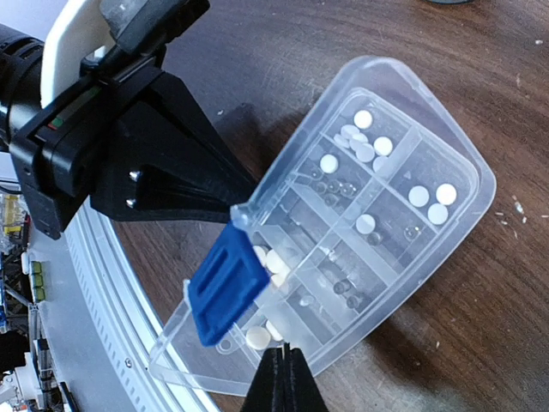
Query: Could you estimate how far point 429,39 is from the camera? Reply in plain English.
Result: The distance from the camera to point 429,39 is 10.7 centimeters.
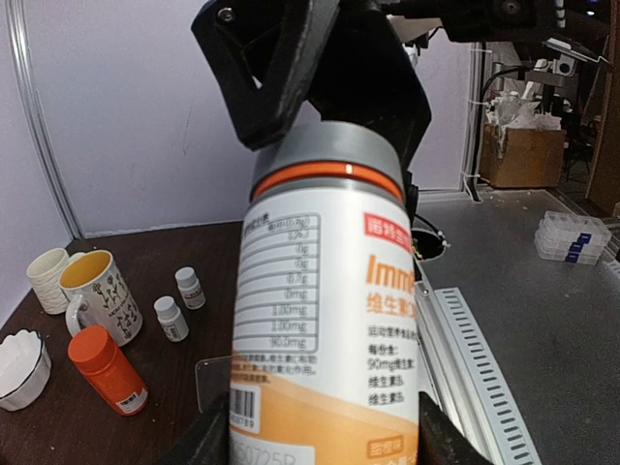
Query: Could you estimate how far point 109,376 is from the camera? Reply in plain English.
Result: The distance from the camera to point 109,376 is 27.0 centimeters.
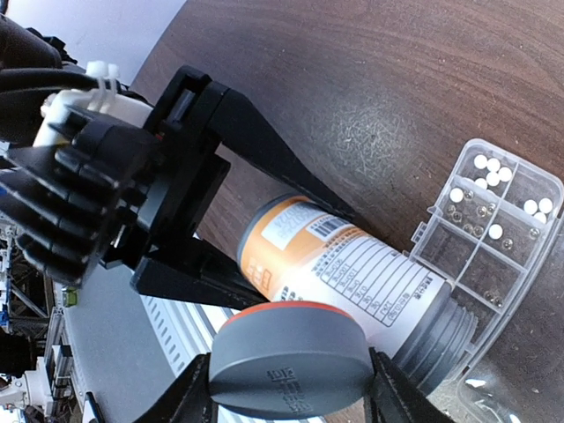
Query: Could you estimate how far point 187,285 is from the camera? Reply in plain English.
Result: The distance from the camera to point 187,285 is 12.5 centimeters.
